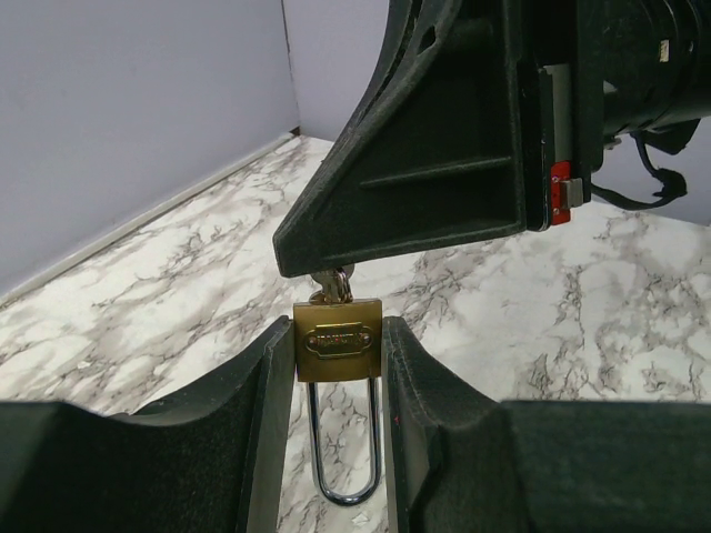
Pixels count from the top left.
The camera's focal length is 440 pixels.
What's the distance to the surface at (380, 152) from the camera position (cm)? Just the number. 13.6
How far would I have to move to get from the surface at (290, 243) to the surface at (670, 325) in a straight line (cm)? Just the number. 41.3
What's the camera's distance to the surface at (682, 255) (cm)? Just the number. 47.8
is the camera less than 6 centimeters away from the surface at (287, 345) nope
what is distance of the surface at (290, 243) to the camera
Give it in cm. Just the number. 13.4
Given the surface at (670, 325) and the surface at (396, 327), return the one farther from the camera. surface at (670, 325)
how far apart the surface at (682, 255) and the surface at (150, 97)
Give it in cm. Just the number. 67.2
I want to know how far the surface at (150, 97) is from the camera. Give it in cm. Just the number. 56.5
